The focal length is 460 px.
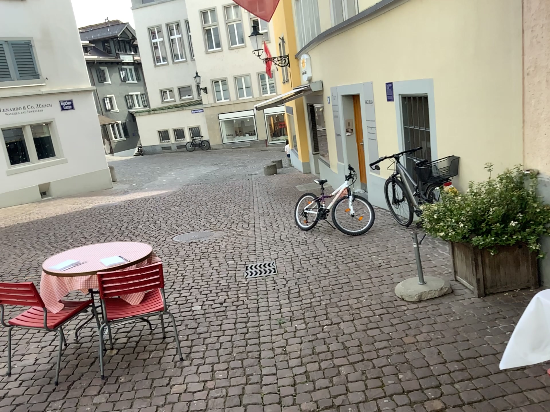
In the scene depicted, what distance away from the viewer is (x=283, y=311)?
13.2 ft

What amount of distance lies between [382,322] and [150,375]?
1.73 meters

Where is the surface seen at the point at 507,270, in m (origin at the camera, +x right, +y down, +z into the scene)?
(1.87, 0.51, 3.62)

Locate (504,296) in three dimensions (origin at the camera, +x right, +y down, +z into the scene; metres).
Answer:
(1.83, 0.70, 3.58)

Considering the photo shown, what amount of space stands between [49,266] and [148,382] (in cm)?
116

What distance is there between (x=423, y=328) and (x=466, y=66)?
2697 mm

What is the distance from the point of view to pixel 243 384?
9.54ft

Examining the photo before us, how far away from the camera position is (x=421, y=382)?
2.62 metres

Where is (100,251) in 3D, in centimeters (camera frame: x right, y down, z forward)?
(-136, 36, 369)

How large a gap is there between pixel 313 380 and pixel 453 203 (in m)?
2.07

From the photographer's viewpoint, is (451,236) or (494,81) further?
(494,81)

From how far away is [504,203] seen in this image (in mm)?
3627

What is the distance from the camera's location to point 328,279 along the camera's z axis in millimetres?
4668

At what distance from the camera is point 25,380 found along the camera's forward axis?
10.4 ft

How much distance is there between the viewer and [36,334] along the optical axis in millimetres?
3988

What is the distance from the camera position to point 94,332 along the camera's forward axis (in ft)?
13.2

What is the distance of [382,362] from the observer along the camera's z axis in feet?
9.50

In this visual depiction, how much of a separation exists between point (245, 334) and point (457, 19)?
3.66 m

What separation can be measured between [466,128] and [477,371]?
2.80 metres
